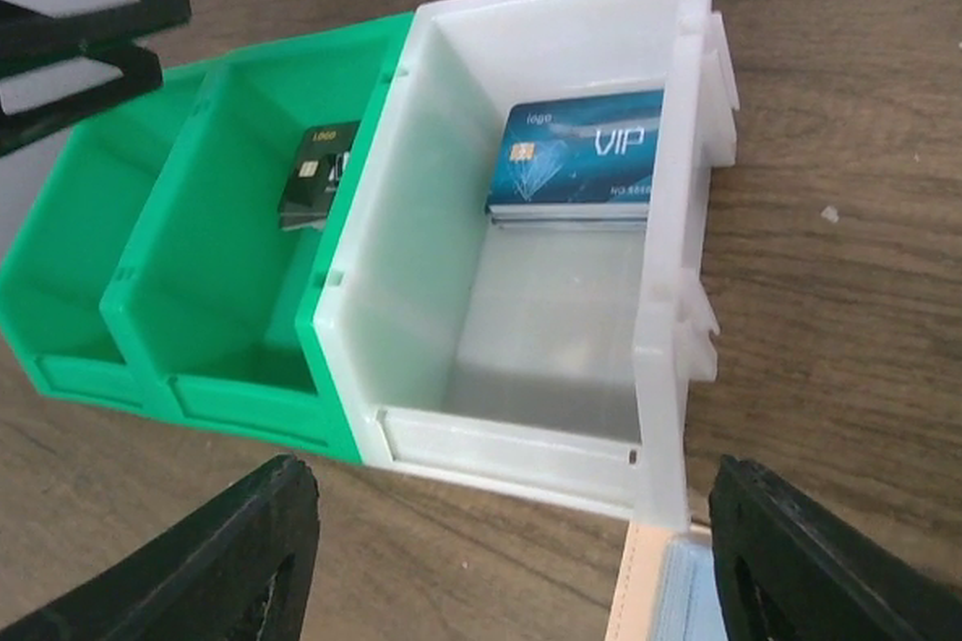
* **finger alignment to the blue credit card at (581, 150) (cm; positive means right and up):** [2.8, 0.4]
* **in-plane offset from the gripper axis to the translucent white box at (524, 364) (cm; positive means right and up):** [0.5, -7.7]
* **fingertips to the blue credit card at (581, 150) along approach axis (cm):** 18.8
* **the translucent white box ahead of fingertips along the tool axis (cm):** 15.1
